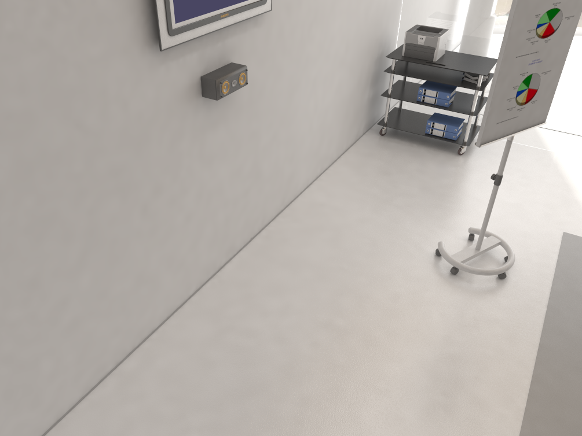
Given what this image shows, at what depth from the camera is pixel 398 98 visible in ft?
17.3

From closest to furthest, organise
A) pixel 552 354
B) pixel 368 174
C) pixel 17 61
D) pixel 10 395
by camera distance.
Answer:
1. pixel 17 61
2. pixel 10 395
3. pixel 552 354
4. pixel 368 174

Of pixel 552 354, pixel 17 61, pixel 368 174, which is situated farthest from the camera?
pixel 368 174

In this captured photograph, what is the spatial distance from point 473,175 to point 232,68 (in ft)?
9.45

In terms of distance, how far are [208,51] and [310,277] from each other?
1670 mm

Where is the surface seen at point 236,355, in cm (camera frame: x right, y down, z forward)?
(-32, 82, 304)

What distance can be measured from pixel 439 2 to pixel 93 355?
459 centimetres

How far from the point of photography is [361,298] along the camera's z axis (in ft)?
11.4

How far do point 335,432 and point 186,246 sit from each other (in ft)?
4.61

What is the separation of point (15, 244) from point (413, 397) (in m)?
2.13

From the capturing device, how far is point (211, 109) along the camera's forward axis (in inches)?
119

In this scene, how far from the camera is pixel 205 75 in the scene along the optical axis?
2854 mm

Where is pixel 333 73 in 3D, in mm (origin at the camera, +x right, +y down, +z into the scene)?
(368, -1241, 4416)

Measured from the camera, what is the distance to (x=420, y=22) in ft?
17.7

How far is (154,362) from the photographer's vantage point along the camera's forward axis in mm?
2980

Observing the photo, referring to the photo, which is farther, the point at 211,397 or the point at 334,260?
the point at 334,260

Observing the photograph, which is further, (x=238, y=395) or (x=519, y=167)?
(x=519, y=167)

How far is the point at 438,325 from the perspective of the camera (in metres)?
3.28

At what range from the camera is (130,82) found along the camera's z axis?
2392mm

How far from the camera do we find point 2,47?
1812 mm

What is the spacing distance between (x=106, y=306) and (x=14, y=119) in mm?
1154

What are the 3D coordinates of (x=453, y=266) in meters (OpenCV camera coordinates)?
(1.16, 0.35, 3.69)

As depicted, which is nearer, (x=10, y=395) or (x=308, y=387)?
(x=10, y=395)
